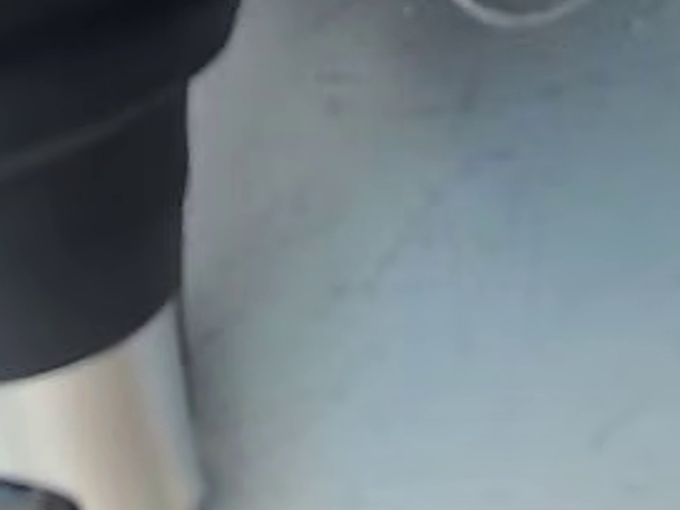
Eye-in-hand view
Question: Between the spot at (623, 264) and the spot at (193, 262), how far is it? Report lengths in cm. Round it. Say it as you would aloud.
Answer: Five centimetres

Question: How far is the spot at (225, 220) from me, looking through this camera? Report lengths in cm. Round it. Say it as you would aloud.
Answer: Nine centimetres

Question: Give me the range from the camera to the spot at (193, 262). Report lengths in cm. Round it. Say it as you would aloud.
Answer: Nine centimetres

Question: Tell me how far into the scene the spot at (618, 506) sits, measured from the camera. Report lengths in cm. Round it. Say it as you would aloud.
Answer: Nine centimetres

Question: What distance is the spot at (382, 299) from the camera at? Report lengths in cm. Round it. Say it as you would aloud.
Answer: Eight centimetres

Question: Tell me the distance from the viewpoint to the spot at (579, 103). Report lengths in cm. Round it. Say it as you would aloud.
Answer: Eight centimetres

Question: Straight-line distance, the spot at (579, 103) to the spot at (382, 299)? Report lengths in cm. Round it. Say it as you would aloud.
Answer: Three centimetres

